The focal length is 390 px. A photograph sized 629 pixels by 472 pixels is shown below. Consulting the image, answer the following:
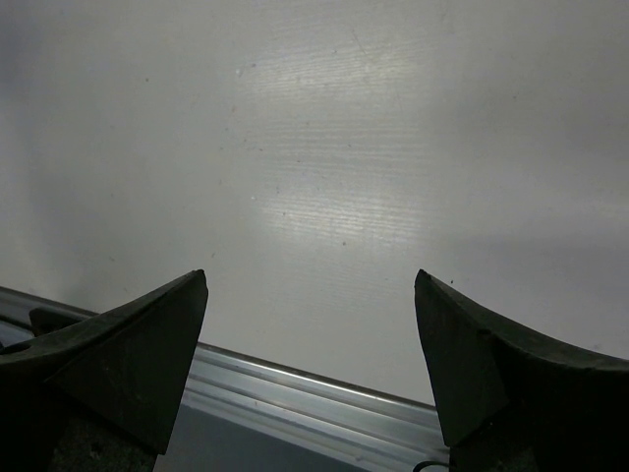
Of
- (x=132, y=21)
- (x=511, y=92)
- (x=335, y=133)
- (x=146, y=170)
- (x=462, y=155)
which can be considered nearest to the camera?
(x=511, y=92)

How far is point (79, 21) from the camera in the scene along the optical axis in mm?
383

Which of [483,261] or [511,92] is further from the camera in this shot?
[483,261]

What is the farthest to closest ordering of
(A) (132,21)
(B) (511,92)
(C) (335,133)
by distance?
1. (A) (132,21)
2. (C) (335,133)
3. (B) (511,92)

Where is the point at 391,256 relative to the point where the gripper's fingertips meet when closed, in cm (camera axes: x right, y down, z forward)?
(6.0, -0.1, 15.8)

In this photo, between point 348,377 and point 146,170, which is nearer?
point 348,377

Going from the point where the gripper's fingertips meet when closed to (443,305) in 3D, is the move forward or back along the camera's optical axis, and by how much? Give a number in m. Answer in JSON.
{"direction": "back", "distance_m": 0.038}

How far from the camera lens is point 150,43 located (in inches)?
13.89

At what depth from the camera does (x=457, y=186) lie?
271 millimetres

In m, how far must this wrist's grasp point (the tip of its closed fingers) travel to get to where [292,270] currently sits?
0.20

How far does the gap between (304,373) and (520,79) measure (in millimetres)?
308

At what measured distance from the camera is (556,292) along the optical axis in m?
0.26

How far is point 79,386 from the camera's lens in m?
0.07

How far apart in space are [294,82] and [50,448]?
284mm

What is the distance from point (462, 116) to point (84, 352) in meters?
0.25

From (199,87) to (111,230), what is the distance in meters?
0.22

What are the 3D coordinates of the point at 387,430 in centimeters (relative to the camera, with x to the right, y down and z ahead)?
(6.0, 18.1, 35.4)

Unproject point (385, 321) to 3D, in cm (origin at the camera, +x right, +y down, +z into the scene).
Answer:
(5.3, 7.3, 32.5)

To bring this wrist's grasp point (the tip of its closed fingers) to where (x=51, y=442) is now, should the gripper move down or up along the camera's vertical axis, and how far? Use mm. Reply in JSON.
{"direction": "down", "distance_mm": 19}

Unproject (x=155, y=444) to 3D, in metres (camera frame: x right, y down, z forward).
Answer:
(-0.046, 0.058, 0.105)

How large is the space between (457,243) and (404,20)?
158 millimetres

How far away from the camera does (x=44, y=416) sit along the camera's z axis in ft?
0.21

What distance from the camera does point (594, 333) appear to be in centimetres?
25.8

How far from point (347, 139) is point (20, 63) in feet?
1.36

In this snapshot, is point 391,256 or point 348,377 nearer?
point 391,256

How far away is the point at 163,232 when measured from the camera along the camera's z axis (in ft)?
1.36

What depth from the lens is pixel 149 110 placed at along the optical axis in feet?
1.23
